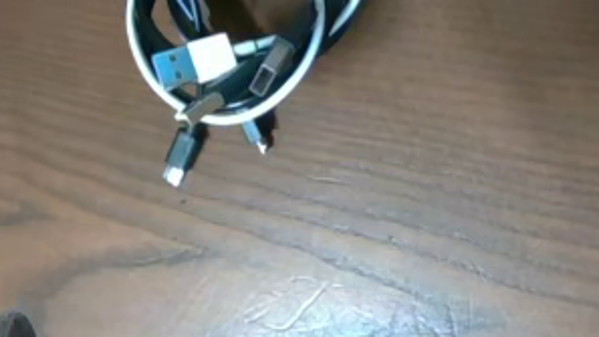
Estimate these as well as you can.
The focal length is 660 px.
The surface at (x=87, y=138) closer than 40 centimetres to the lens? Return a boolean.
True

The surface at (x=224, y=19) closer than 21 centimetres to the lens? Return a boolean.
False

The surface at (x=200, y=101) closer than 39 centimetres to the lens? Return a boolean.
True

